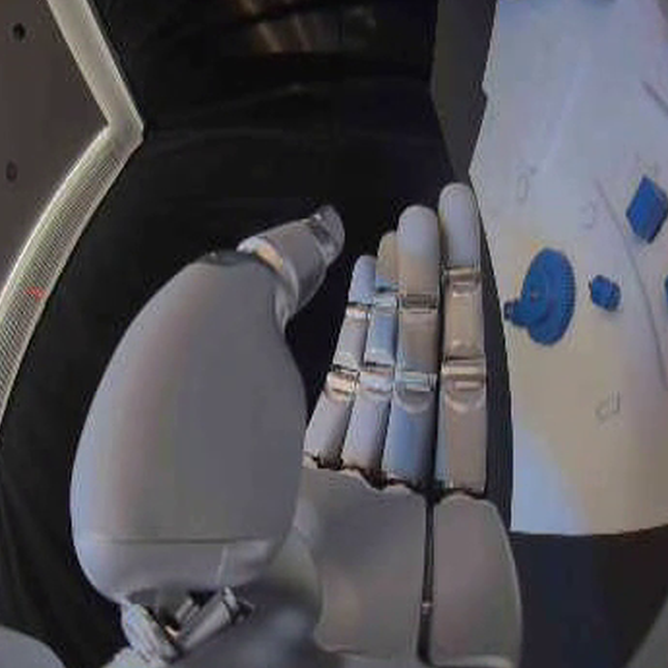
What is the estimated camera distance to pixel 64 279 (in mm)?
636

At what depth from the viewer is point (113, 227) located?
0.695 meters

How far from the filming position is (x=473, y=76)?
0.311 meters

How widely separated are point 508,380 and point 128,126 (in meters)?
1.539

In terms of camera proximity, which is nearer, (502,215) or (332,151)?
(502,215)

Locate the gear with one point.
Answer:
(546, 295)

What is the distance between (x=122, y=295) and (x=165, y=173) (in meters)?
0.429

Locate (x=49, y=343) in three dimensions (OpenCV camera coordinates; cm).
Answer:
(-95.3, 4.6, 54.7)

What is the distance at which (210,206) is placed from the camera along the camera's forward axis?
0.671m

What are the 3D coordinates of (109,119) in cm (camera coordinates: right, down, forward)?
(-101.3, -81.2, 75.6)

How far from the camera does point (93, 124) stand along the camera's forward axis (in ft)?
2.310

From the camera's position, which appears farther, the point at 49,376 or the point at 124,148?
the point at 124,148

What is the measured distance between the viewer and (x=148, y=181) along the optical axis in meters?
0.762

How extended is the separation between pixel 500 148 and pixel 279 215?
1.683ft

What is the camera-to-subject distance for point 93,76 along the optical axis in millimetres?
637

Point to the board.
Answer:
(593, 121)

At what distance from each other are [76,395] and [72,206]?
2.249 ft

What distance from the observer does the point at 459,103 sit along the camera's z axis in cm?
38.6

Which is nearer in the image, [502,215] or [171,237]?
[502,215]
